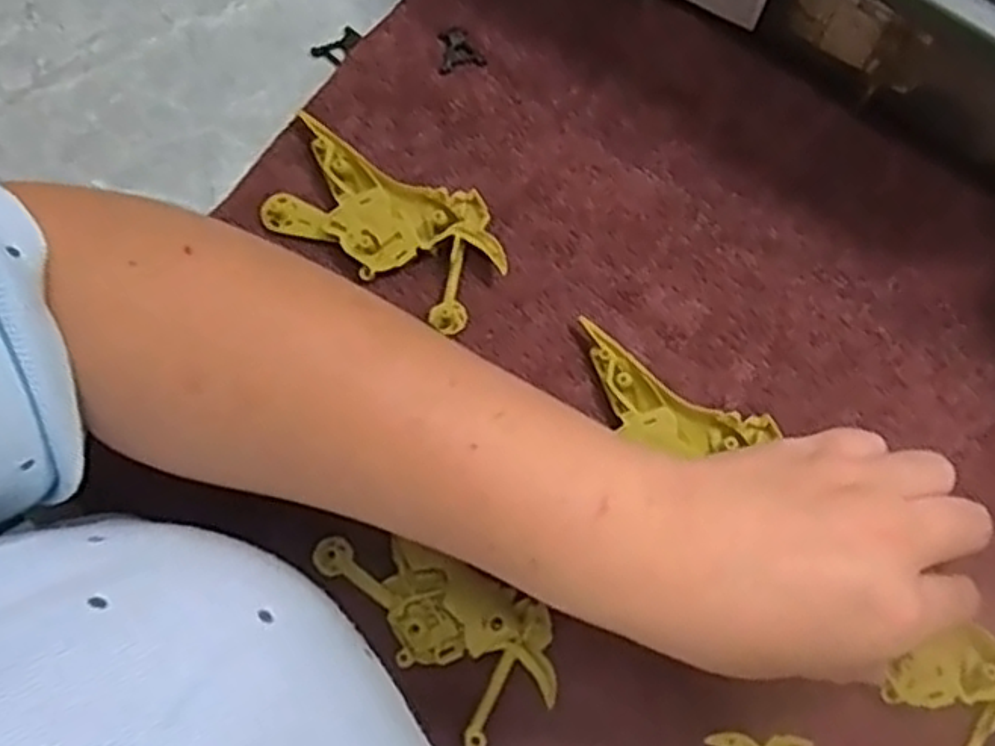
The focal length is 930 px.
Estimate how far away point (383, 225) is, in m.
0.38
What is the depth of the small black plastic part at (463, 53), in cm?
40.4
